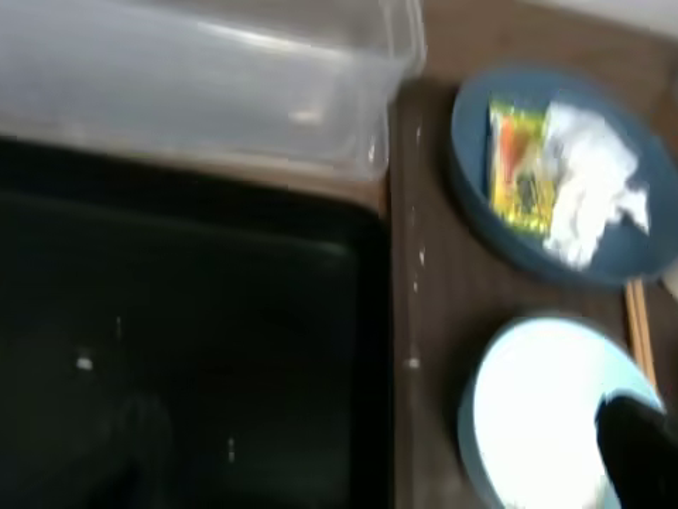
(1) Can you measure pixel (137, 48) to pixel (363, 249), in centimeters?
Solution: Roughly 18.7 centimeters
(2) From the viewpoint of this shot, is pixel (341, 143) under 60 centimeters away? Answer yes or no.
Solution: Yes
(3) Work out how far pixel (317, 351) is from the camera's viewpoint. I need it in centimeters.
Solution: Roughly 26.7 centimeters
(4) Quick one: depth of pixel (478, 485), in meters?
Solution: Roughly 0.234 meters
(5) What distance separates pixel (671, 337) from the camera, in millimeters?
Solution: Roughly 323 millimeters
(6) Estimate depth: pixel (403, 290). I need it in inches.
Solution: Roughly 11.7 inches
